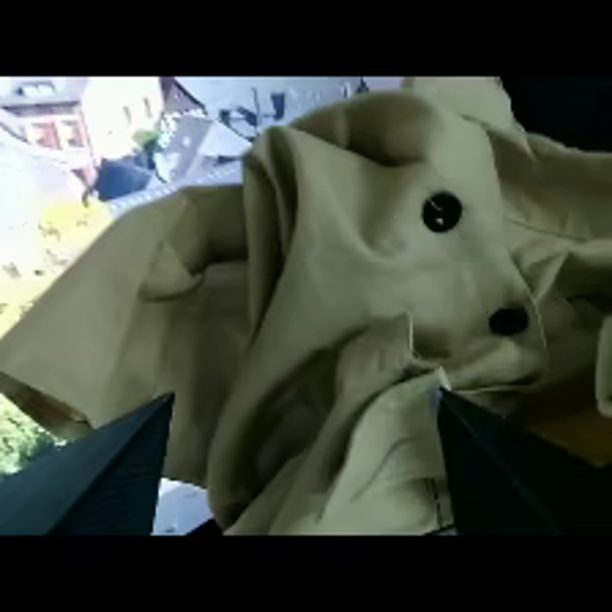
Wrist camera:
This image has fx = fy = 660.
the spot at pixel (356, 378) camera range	0.26 m
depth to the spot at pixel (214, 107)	0.35 m
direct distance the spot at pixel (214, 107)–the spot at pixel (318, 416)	0.17 m
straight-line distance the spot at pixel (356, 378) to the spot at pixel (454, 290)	0.07 m
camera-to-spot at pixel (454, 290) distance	0.30 m
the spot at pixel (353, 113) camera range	0.31 m
